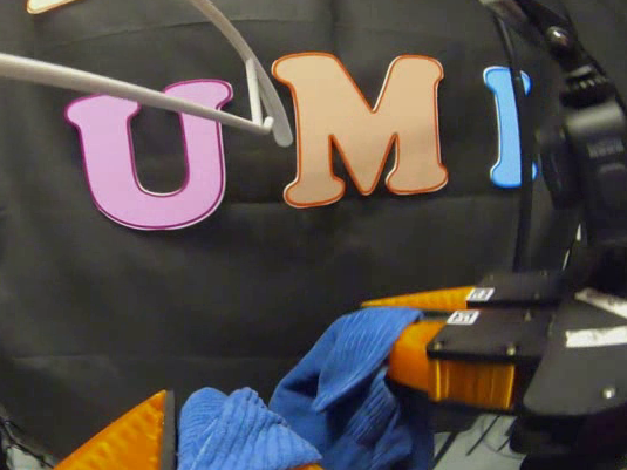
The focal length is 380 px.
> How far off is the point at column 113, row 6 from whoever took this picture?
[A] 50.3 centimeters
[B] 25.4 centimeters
A
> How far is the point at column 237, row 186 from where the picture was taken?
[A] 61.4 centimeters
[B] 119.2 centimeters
A
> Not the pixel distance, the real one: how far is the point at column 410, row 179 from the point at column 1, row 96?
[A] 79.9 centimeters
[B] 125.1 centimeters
A
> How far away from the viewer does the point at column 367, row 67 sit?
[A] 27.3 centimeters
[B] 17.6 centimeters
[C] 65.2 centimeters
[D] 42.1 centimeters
C
